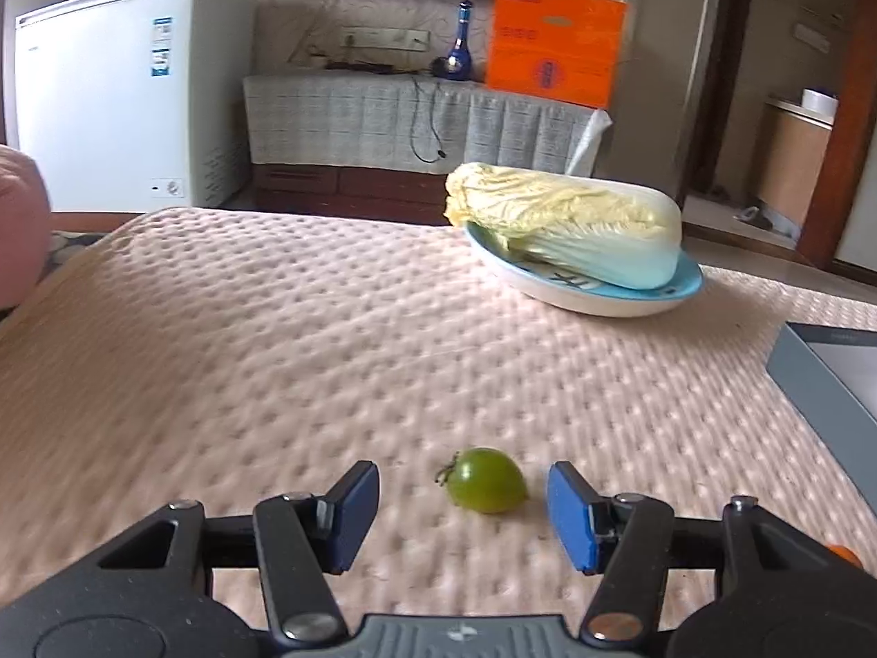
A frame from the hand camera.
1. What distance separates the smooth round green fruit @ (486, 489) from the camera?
Maybe 203 mm.
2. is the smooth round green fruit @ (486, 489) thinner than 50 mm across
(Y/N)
Y
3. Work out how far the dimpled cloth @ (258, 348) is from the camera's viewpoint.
Approximately 286 mm.
